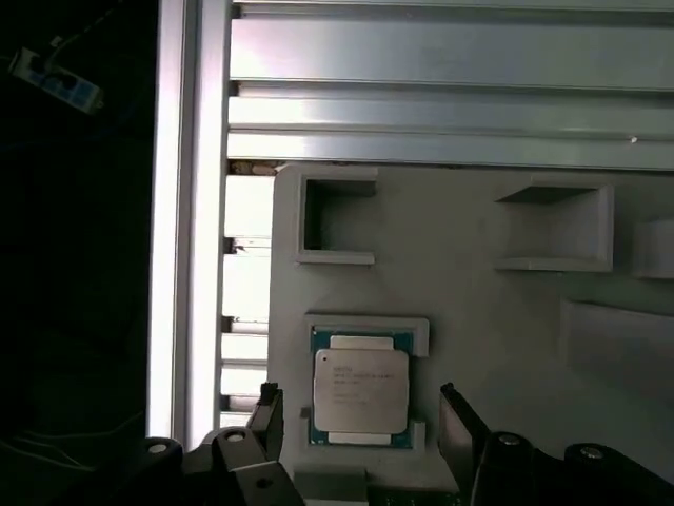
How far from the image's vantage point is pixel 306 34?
0.21 metres

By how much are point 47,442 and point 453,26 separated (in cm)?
128.9

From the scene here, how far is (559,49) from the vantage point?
8.14 inches

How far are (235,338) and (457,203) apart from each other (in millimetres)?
129

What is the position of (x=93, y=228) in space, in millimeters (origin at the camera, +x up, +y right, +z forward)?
(82, -602, 1031)

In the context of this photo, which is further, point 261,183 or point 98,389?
point 98,389

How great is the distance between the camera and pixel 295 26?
0.692 ft

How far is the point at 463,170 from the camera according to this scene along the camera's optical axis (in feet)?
0.67

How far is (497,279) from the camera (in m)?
0.20

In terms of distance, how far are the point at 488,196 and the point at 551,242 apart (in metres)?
0.04

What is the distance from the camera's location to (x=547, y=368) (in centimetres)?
20.1

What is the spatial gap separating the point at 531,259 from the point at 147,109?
3.571 feet

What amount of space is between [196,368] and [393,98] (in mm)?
169

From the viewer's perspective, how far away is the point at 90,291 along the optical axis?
1.03 m

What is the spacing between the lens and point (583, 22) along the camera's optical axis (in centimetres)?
20.7

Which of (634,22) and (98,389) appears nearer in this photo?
(634,22)

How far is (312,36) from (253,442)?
0.634 ft

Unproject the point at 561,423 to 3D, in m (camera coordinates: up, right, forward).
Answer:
(-0.079, 0.110, 0.201)

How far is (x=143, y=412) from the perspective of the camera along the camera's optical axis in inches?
40.77

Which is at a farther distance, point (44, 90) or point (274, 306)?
point (44, 90)

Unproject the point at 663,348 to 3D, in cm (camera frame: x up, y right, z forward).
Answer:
(-2.9, 11.0, 13.7)
